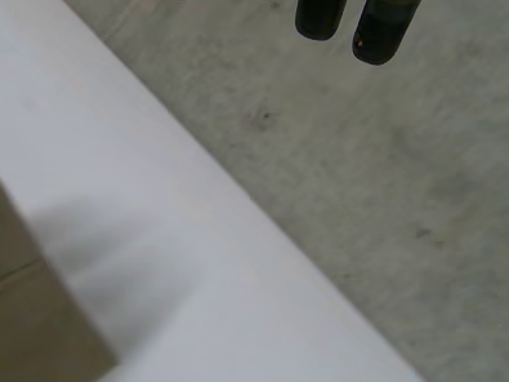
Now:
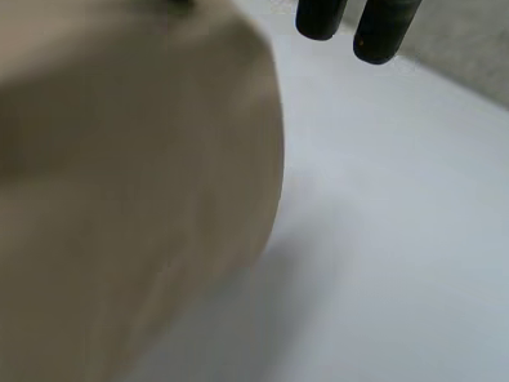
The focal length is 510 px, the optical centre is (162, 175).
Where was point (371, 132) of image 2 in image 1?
[95, 168]
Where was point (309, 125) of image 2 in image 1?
[31, 144]
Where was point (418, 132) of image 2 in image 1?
[143, 181]
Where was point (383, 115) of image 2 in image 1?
[116, 156]
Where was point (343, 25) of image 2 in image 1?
[122, 63]
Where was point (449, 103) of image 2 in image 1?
[187, 163]
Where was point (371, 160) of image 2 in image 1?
[81, 195]
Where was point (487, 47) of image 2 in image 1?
[235, 122]
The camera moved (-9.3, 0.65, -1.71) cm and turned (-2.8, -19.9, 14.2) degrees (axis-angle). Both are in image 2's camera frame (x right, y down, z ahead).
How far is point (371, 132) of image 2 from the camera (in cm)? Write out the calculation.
Same point in image 1: (95, 168)
Lens distortion: small
Without the rotation = (95, 168) rotated by (2.8, 19.9, -14.2) degrees = (270, 137)
Disparity in x = 270 − 371 = -101 px
Pixels from centre = 270 − 162 = 108 px
Depth = (focal length × move right − pixels from centre × move ahead) / disparity = (510 × (-9.3) − 108 × (-1.71)) / (-101) = (-4743 − (-184.68)) / (-101) = -4558.32 / (-101) = 45.1 cm
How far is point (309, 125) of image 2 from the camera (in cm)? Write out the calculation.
Same point in image 1: (31, 144)
Lens distortion: small
Without the rotation = (31, 144) rotated by (2.8, 19.9, -14.2) degrees = (203, 131)
Disparity in x = 203 − 309 = -106 px
Pixels from centre = 203 − 162 = 41 px
Depth = (focal length × move right − pixels from centre × move ahead) / disparity = (510 × (-9.3) − 41 × (-1.71)) / (-106) = (-4743 − (-70.11)) / (-106) = -4672.89 / (-106) = 44.1 cm
